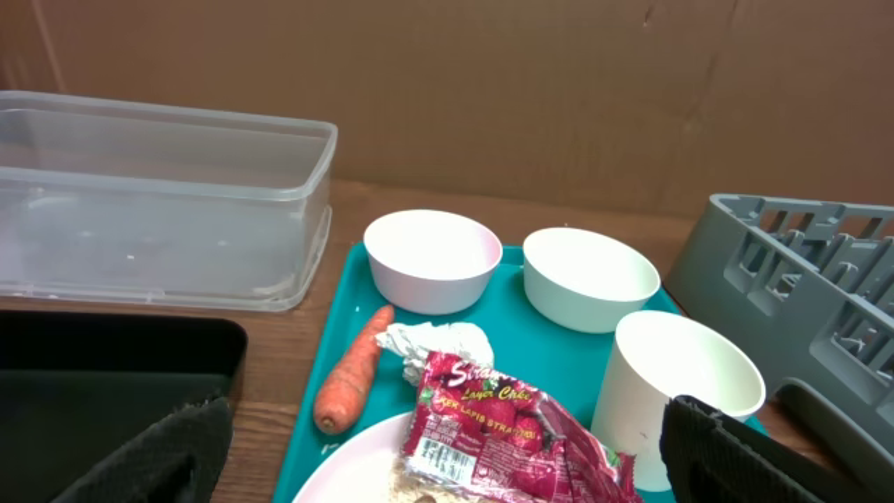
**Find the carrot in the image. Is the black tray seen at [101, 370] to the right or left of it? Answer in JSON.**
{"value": "left"}

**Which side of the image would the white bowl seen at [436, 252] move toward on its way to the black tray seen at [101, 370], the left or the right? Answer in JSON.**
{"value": "left"}

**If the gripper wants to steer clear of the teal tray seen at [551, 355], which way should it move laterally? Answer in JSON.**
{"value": "left"}

